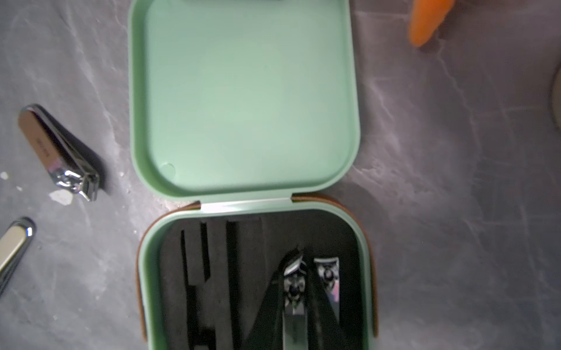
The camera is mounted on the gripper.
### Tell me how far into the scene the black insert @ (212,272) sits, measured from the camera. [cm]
10.4 cm.

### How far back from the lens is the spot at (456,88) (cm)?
10.1 cm.

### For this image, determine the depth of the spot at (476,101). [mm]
101 mm.

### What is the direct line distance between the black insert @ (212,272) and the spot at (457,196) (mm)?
135 mm.

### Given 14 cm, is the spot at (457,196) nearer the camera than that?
Yes.

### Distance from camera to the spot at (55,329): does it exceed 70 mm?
Yes.

